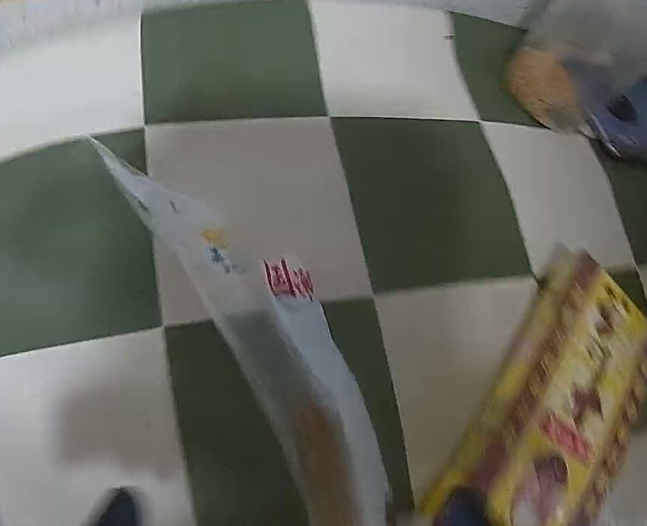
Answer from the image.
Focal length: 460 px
Q: Tell me whether point (350, 507) is closer to the camera than point (81, 58). Answer yes or no.
A: Yes
Q: Guess how far point (455, 482) is from the lens. Use centimetres. Roughly is fine. Leave out the unit.
A: 14
Q: Which one is farther, camera-wise: point (176, 177) or point (158, 446)?
A: point (176, 177)
Q: What is the direct line distance between point (335, 10) and point (158, 446), in centimetres? Roughly is fine. Leave out the unit.
A: 22
